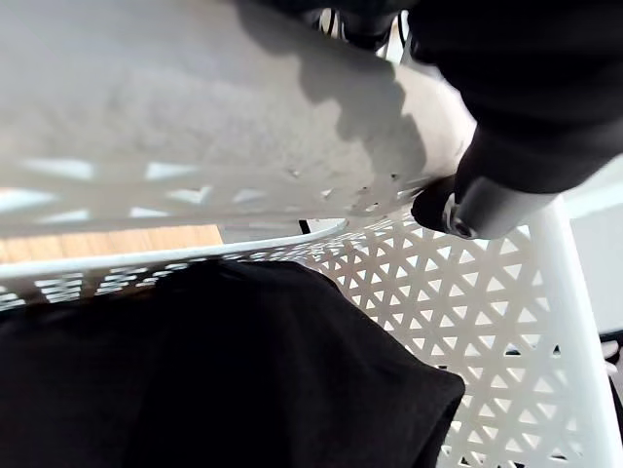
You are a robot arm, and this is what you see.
Query: What is the depth value of the spot at (x=265, y=289)? Answer in cm.
Result: The spot at (x=265, y=289) lies at roughly 14.6 cm from the camera.
Query: Quick one: depth of the spot at (x=407, y=189)? Answer in cm.
Result: The spot at (x=407, y=189) sits 12.9 cm from the camera.
Query: How far back from the lens is the spot at (x=194, y=249)? Answer in cm.
Result: The camera depth at the spot at (x=194, y=249) is 13.2 cm.
Query: Which one is more in the foreground, the spot at (x=517, y=280) or the spot at (x=17, y=310)?
Result: Measured from the camera, the closer of the spot at (x=517, y=280) and the spot at (x=17, y=310) is the spot at (x=17, y=310).
Query: how far is it the spot at (x=265, y=289) to the spot at (x=517, y=280)
Answer in cm.
Result: The straight-line distance between the spot at (x=265, y=289) and the spot at (x=517, y=280) is 15.1 cm.
